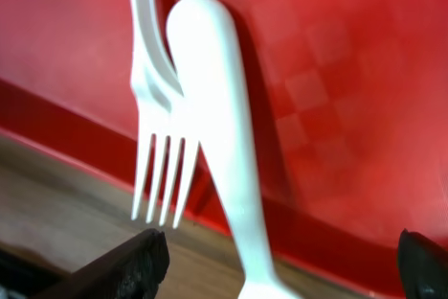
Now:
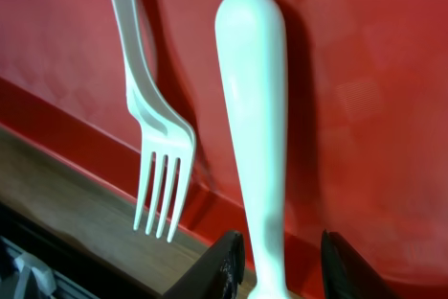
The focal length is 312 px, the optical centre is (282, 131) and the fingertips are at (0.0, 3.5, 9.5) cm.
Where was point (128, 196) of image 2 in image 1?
[123, 186]
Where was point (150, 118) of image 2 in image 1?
[158, 93]
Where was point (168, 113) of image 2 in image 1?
[176, 84]
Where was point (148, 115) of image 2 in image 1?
[157, 90]
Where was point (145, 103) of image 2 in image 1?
[156, 76]
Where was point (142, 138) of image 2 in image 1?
[141, 119]
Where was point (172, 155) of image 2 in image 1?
[176, 135]
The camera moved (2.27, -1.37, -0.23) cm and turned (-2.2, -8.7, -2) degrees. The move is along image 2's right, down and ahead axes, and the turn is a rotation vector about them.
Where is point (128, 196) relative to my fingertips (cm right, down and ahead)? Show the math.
Same point in image 1: (123, 186)
Lens distortion: small
With the camera's turn undone = (123, 186) rotated by (2.2, 8.7, 2) degrees = (178, 166)
Disparity in x = 178 - 128 = 50 px
Pixels from centre = 178 - 282 = -104 px
Depth = (focal length · move right - pixels from centre · move ahead) / disparity = (312 · 2.27 - (-104) · (-0.23)) / 50 = (708.24 - 23.92) / 50 = 684.32 / 50 = 13.7 cm
Right of the camera = (x - centre x) · depth / focal length = (128 - 282) · 13.7 / 312 = -6.8 cm
Down from the camera = (y - centre y) · depth / focal length = (196 - 131) · 13.7 / 312 = 2.9 cm
Offset = (right, down, depth) - fingertips = (-6.8, 2.9, 13.7) - (0.0, 3.5, 9.5) = (-6.8, -0.6, 4.2) cm
Between the fingers? no
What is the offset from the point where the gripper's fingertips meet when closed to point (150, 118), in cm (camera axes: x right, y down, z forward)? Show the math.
Same point in image 1: (158, 93)
Lens distortion: small
With the camera's turn undone = (158, 93) rotated by (2.2, 8.7, 2) degrees = (211, 79)
Disparity in x = 211 - 150 = 61 px
Pixels from centre = 211 - 282 = -71 px
Depth = (focal length · move right - pixels from centre · move ahead) / disparity = (312 · 2.27 - (-71) · (-0.23)) / 61 = (708.24 - 16.33) / 61 = 691.91 / 61 = 11.3 cm
Right of the camera = (x - centre x) · depth / focal length = (150 - 282) · 11.3 / 312 = -4.8 cm
Down from the camera = (y - centre y) · depth / focal length = (118 - 131) · 11.3 / 312 = -0.5 cm
Offset = (right, down, depth) - fingertips = (-4.8, -0.5, 11.3) - (0.0, 3.5, 9.5) = (-4.8, -4.0, 1.8) cm
Between the fingers? no
